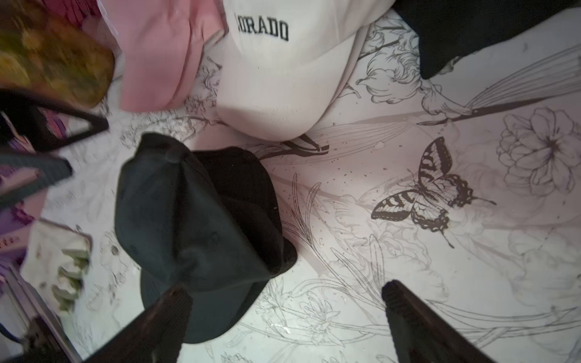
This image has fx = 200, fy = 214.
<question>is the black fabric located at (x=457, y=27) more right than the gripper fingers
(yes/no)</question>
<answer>yes</answer>
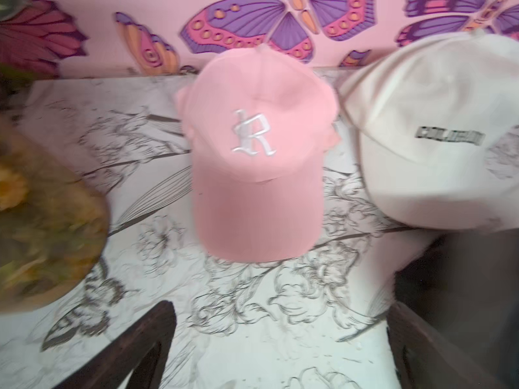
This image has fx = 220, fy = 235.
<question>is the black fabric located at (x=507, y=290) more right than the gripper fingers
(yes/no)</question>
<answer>yes</answer>
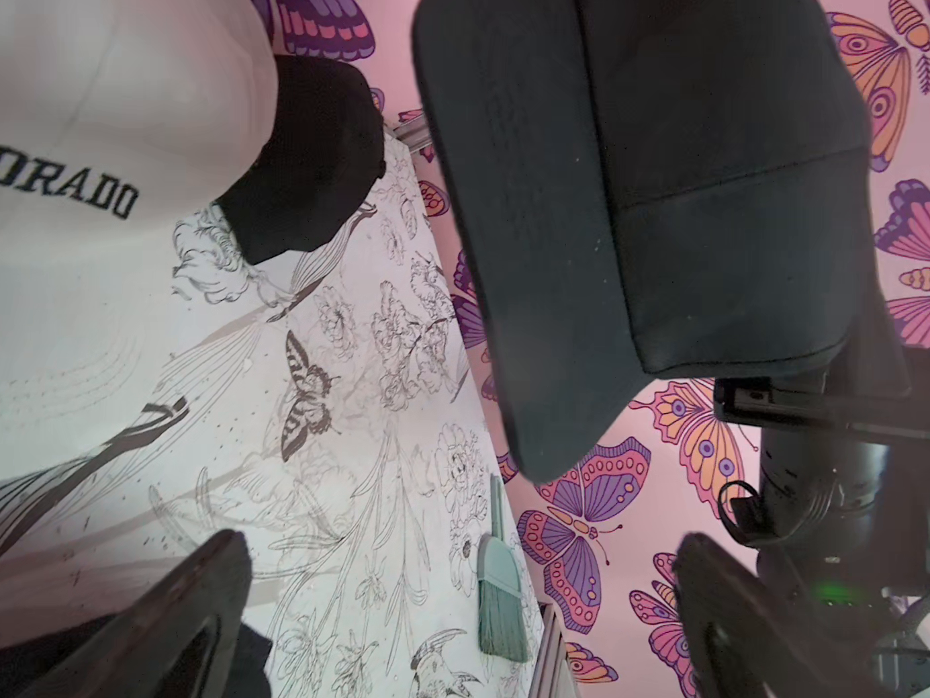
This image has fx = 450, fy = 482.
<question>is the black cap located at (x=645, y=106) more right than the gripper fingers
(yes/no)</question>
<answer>yes</answer>
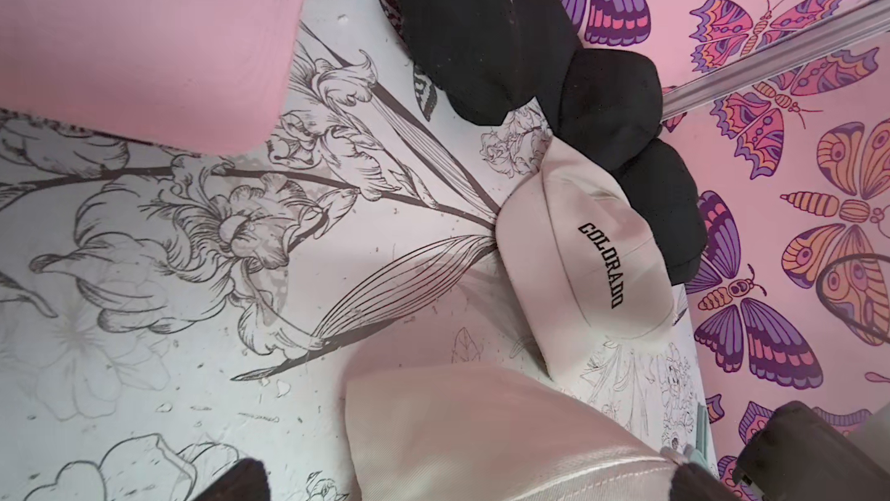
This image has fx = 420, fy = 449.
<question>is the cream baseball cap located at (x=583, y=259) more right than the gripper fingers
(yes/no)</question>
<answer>yes</answer>
